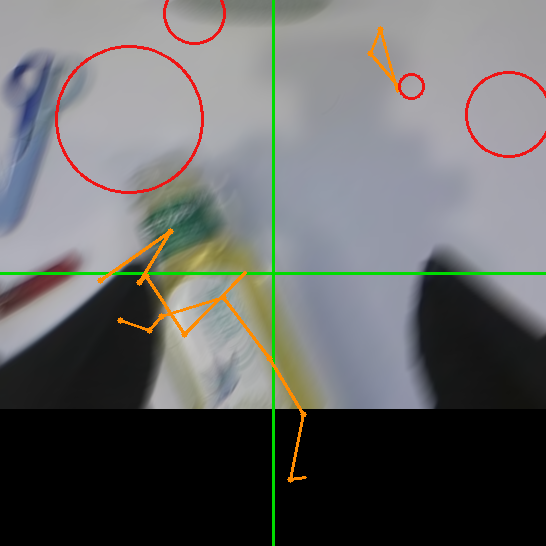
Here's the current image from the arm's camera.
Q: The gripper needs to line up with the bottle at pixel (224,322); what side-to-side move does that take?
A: 2.8 cm left.
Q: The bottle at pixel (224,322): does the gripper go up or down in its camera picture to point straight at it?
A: Down.
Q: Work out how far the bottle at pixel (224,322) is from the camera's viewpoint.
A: Around 27.7 cm.
